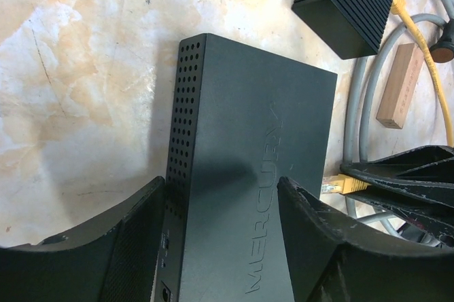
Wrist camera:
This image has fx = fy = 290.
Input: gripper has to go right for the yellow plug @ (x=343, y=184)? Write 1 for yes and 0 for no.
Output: 1
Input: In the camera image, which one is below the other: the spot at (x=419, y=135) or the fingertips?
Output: the fingertips
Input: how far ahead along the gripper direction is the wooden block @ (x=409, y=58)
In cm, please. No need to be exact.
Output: 15 cm
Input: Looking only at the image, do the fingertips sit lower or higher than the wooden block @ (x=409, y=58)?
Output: lower
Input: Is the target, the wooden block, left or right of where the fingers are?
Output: right
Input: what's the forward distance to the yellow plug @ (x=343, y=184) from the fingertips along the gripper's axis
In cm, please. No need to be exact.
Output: 4 cm
